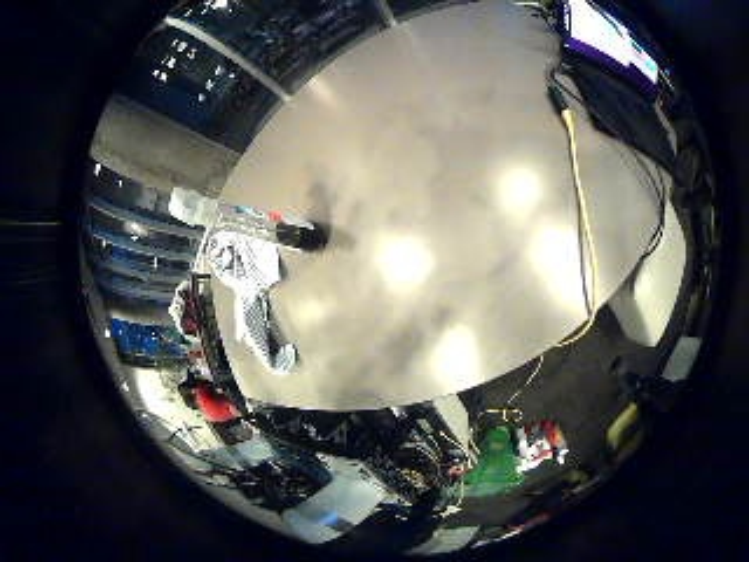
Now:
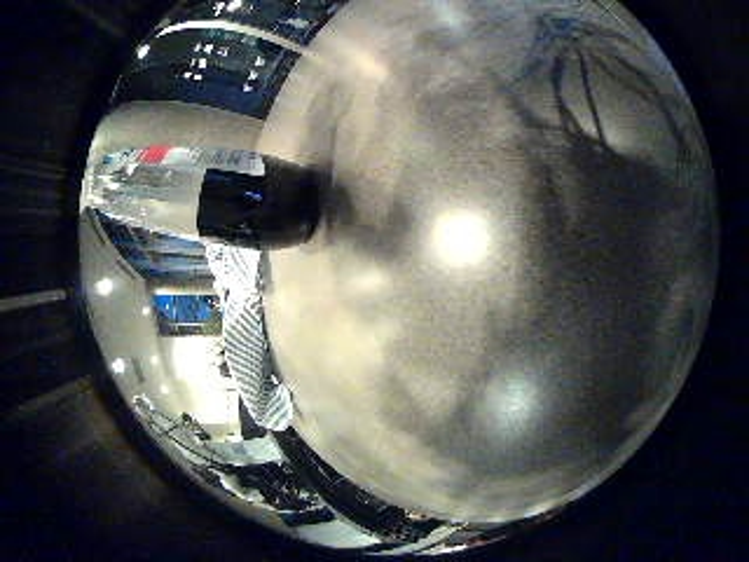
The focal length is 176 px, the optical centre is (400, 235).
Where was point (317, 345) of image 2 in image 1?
[324, 285]
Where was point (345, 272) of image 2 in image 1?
[338, 255]
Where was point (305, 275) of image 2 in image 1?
[319, 261]
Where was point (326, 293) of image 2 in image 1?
[330, 264]
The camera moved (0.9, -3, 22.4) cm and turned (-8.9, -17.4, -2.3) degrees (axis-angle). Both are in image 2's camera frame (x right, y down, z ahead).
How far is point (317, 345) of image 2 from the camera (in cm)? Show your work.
Match in image 1: (324, 285)
Lens distortion: too large to triangulate
Estimated depth ~ 8.8 cm
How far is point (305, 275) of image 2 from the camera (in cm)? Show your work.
Match in image 1: (319, 261)
Lens distortion: too large to triangulate
Estimated depth ~ 9.7 cm
